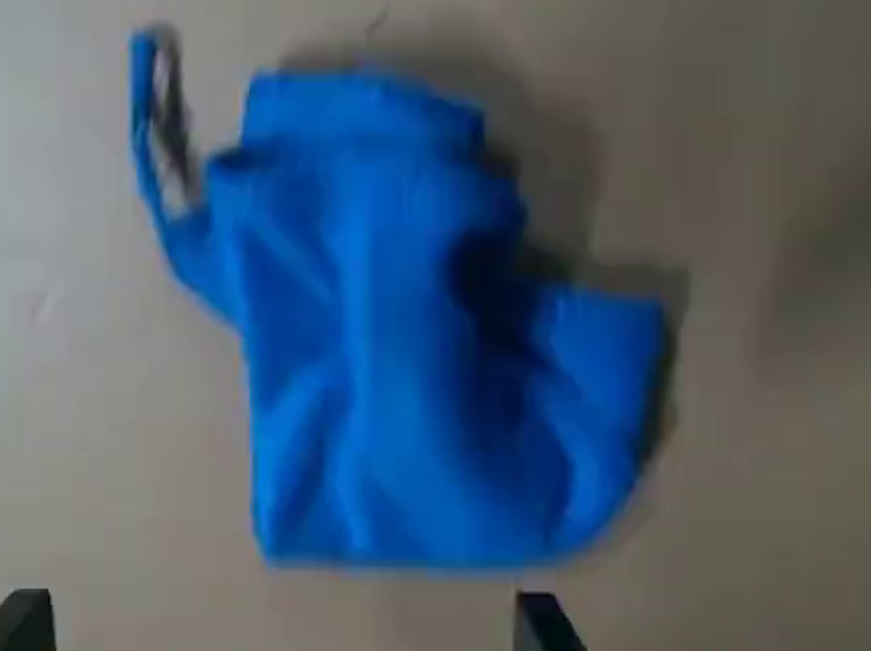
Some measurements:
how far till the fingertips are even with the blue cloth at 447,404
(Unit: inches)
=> 1.3 inches
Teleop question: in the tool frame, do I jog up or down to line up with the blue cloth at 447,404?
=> up
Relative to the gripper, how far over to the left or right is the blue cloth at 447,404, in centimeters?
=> right by 3.6 centimeters
